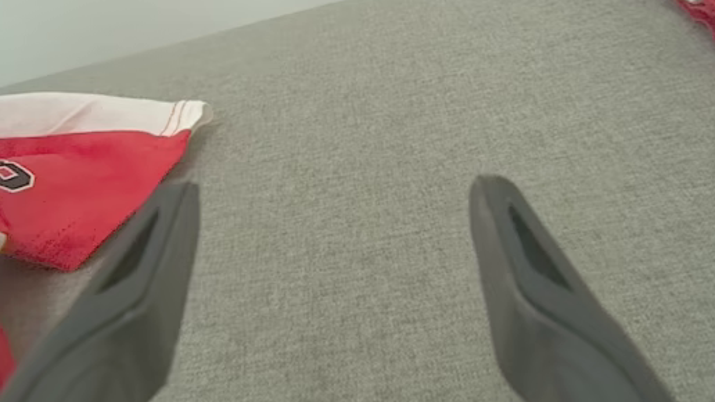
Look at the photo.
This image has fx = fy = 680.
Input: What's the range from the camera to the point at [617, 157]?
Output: Around 23.2 centimetres.
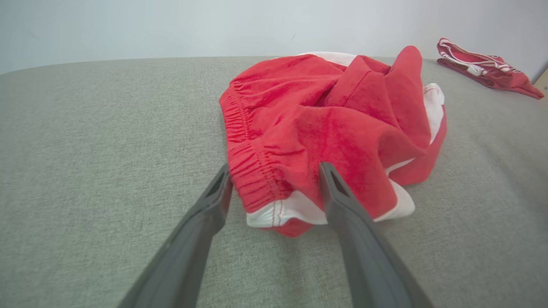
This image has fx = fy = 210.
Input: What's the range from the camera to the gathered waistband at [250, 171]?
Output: Around 10.8 centimetres.
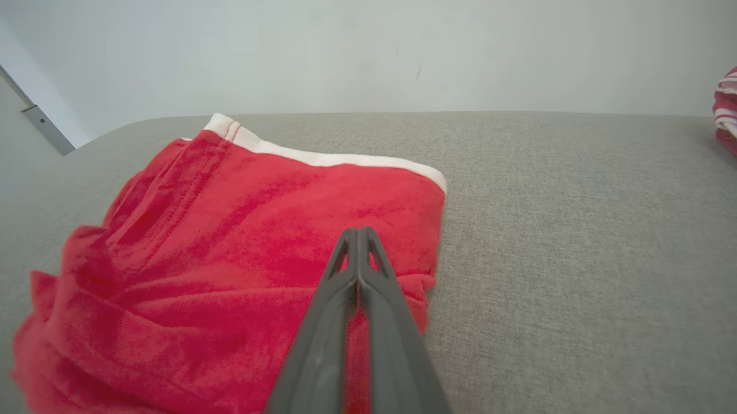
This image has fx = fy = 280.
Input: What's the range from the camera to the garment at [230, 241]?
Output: Around 14.7 centimetres.
